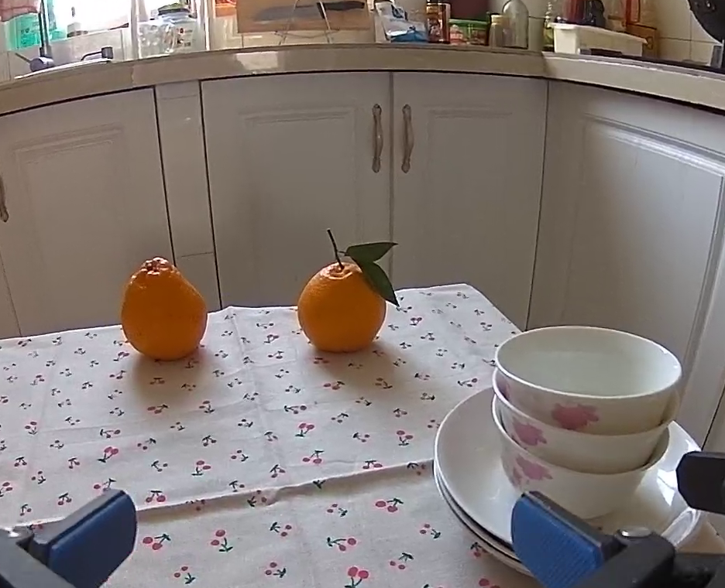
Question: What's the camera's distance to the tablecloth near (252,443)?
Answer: ~41.7 cm

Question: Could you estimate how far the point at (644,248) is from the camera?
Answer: ~100.9 cm

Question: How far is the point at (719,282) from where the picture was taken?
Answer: ~82.5 cm

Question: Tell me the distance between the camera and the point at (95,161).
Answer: ~103.8 cm

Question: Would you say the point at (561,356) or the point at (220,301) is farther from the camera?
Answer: the point at (220,301)

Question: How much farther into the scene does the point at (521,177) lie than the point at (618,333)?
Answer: ~96.3 cm

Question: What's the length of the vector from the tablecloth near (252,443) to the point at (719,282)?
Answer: ~79.9 cm

